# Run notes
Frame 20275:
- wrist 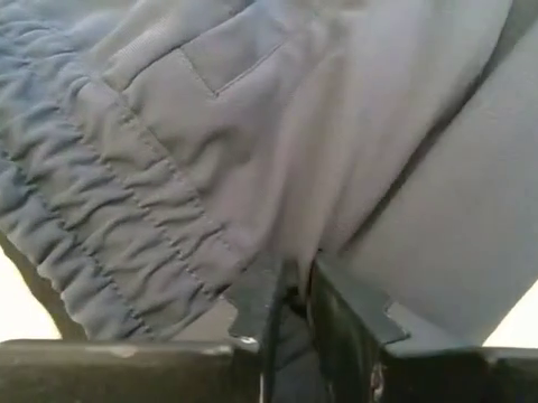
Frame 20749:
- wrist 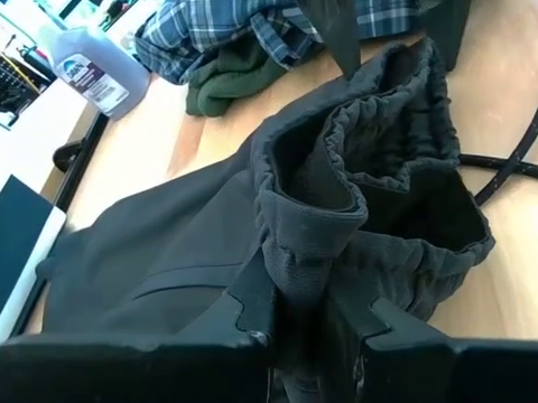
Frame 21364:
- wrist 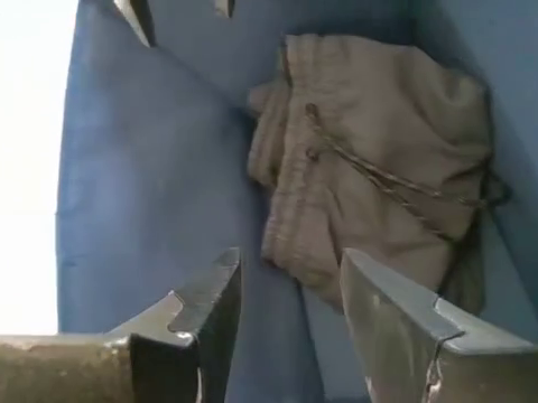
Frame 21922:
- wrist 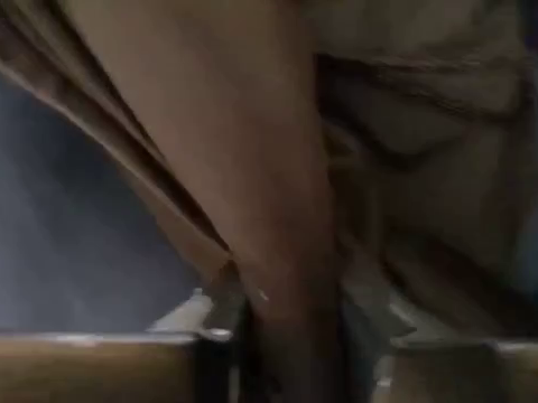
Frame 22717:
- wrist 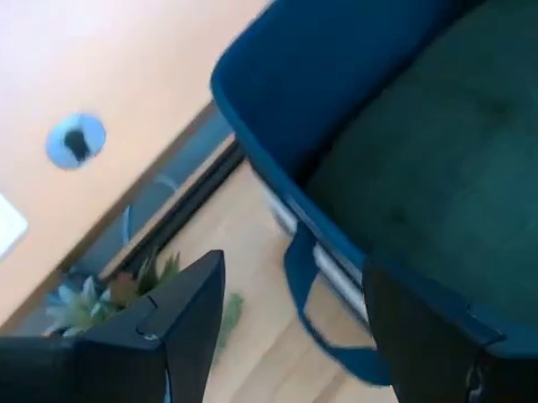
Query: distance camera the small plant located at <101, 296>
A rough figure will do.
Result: 14 inches
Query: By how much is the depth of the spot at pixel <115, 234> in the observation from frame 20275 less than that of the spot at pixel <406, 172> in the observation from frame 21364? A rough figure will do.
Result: 8 inches
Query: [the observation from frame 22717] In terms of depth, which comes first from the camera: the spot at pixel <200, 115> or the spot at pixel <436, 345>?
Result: The spot at pixel <436, 345>
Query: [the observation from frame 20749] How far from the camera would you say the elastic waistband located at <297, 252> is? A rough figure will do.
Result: 3 inches
